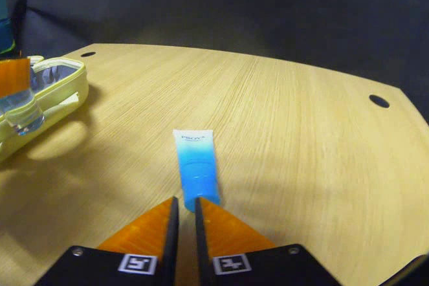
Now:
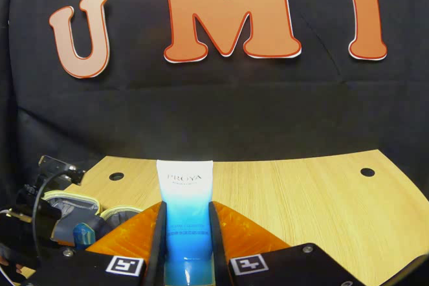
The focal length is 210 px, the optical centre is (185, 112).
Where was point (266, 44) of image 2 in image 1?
out of view
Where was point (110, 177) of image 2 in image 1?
[82, 55]
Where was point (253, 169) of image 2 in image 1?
[223, 58]
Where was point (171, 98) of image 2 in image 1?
out of view
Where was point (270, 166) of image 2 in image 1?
[245, 59]
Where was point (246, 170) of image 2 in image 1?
[214, 57]
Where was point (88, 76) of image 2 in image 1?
out of view
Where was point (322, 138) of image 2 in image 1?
[314, 35]
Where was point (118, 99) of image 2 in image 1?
out of view
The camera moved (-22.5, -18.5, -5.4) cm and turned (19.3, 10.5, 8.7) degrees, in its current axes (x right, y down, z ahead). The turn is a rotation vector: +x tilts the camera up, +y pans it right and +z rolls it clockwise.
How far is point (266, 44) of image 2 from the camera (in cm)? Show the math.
Same point in image 1: out of view, so can't triangulate
Depth ≈ 45.4 cm
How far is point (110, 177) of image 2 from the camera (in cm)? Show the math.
Same point in image 1: (82, 55)
Lens distortion: too large to triangulate
Depth ≈ 64.2 cm
